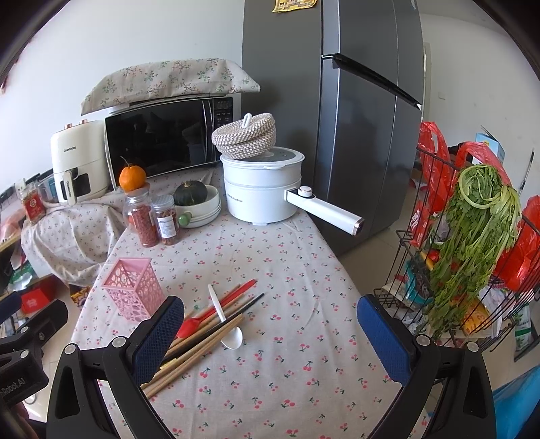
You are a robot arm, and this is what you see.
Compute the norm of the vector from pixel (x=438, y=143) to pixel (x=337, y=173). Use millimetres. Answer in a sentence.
Between pixel (x=438, y=143) and pixel (x=337, y=173), the distance is 395 mm.
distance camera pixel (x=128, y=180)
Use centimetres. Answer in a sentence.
The z-distance from the camera to pixel (x=128, y=180) is 45.5 cm.
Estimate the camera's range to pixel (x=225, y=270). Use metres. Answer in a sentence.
In this image, the depth of pixel (x=225, y=270) is roughly 0.436 m.
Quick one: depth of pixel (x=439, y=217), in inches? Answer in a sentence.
Measured from the camera, pixel (x=439, y=217) is 10.2 in away.
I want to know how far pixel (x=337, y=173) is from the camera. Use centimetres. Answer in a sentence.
Seen from the camera, pixel (x=337, y=173) lies at a depth of 63.0 cm.
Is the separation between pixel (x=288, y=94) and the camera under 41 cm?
no
